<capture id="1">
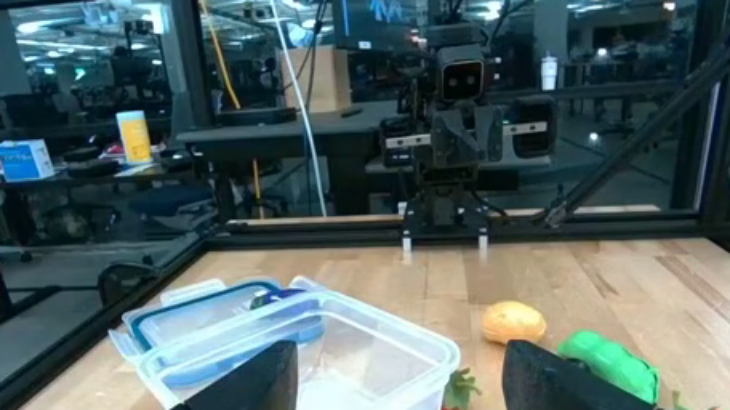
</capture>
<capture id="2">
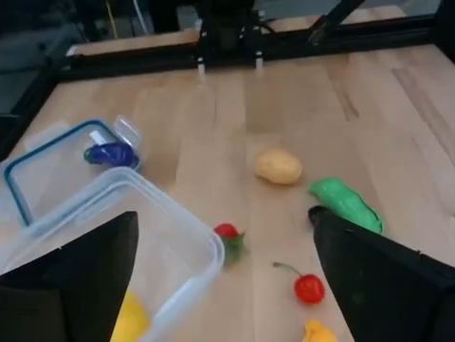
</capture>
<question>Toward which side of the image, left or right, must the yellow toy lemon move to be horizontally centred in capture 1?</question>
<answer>left</answer>
